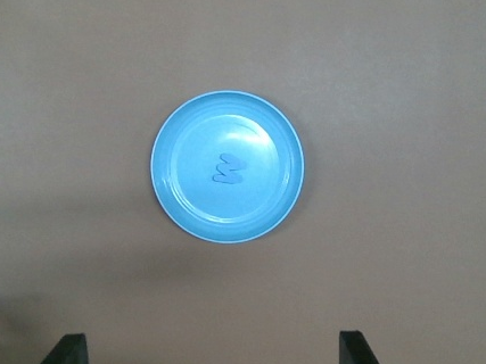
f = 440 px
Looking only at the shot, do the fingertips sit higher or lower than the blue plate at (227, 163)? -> Lower.
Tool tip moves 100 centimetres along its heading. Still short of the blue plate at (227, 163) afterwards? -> No.
